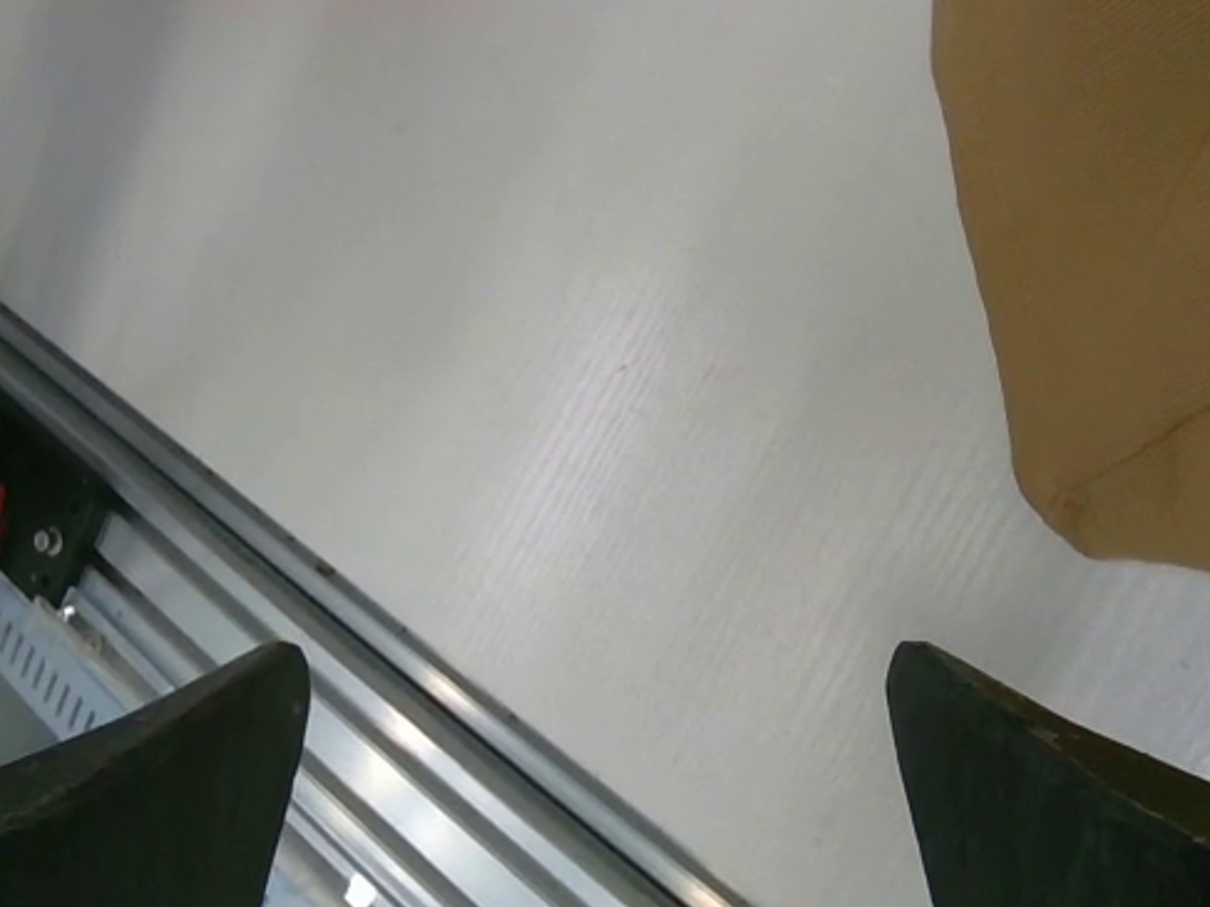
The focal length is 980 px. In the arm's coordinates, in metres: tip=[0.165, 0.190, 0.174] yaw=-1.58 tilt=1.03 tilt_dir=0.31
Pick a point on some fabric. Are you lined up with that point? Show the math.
Fabric: at (1181, 95)
Going straight down, the gripper lands at: (850, 631)
Offset right in the image ≈ 0.091 m
Offset up in the image ≈ 0.127 m
Image right, in the arm's axes = (cos(yaw), sin(yaw)) = (cos(-1.58), sin(-1.58)) = (-0.009, -1.000)
Image up, in the arm's axes = (-sin(yaw), cos(yaw)) = (1.000, -0.009)
Move = offset right * image right + offset up * image up = 0.091 * (-0.009, -1.000) + 0.127 * (1.000, -0.009) = (0.126, -0.092) m
New position = tip + move = (0.165, 0.190) + (0.126, -0.092) = (0.291, 0.098) m
Length of the move = sqrt(0.126^2 + (-0.092)^2) = 0.156 m
Lined up (within 0.02 m)? 0.156 >= 0.02, so no
